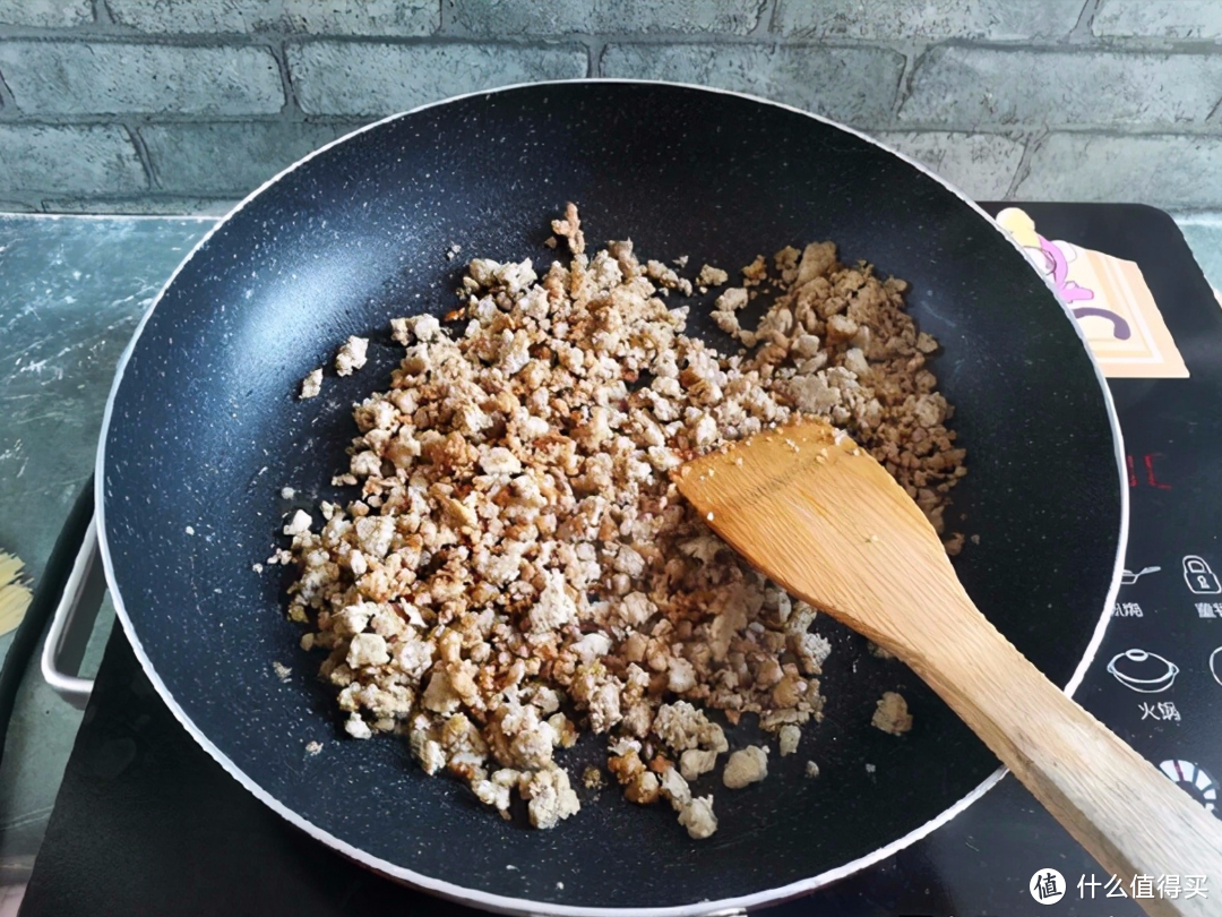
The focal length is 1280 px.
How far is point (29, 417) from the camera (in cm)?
45.9
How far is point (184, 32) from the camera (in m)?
0.51
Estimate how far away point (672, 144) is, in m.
0.49
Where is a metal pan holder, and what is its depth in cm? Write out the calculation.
Location: (76, 623)
Edges: (61, 696), (95, 517)
Size in the image = √((95 - 61)² + (696 - 517)²) = 182 px
Real size ≈ 5.6 cm
Depth = focal length · real size / size in the image = 1280 · 5.6 / 182 = 39.4 cm
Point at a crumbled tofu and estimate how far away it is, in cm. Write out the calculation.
Location: (592, 523)
Edges: (347, 725), (891, 279)
Size in the image = √((891 - 347)² + (725 - 279)²) = 703 px
Real size ≈ 22.9 cm
Depth = focal length · real size / size in the image = 1280 · 22.9 / 703 = 41.7 cm
